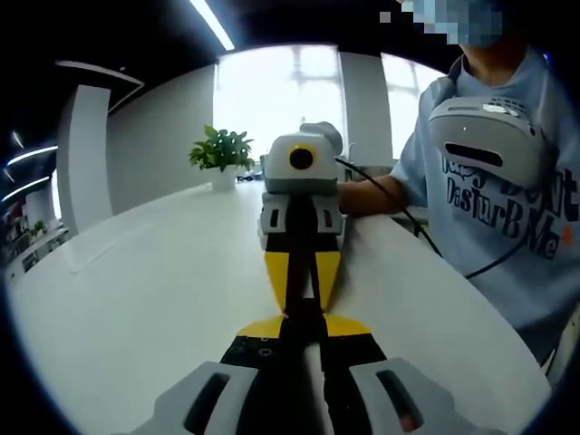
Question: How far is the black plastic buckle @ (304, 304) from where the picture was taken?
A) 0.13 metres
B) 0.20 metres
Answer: A)

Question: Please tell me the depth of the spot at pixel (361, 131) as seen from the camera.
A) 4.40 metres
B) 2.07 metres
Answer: B)

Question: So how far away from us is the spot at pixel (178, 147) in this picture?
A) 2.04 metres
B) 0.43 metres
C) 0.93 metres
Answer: A)

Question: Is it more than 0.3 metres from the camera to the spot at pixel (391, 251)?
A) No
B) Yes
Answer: A)

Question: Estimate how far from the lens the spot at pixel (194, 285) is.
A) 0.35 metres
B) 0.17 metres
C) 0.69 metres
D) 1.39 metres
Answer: B)

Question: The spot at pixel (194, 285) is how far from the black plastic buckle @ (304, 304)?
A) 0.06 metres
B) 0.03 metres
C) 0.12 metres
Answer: C)

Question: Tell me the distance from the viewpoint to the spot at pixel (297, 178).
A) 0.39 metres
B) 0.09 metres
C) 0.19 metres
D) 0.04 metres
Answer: C)

